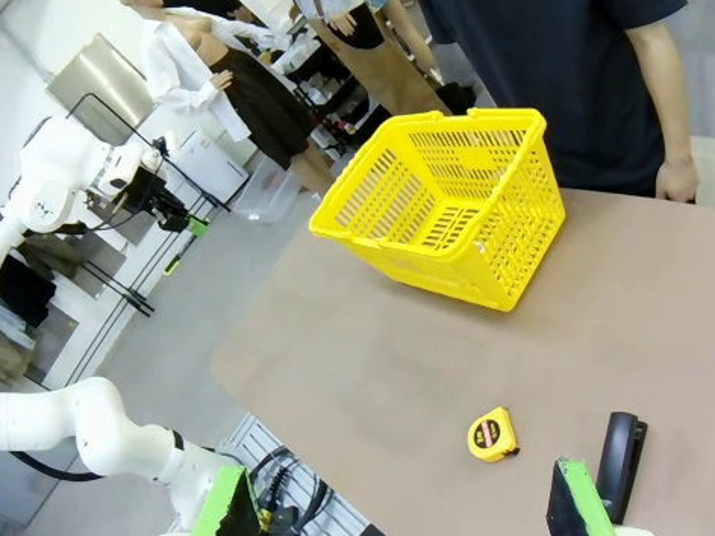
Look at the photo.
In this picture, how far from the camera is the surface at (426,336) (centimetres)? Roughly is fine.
Approximately 85 centimetres
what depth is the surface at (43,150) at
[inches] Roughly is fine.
Approximately 30 inches
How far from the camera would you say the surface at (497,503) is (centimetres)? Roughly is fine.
Approximately 60 centimetres
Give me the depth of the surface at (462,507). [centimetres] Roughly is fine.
Approximately 63 centimetres
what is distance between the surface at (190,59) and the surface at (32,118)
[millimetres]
Approximately 2342 millimetres
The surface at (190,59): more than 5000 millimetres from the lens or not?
Nope
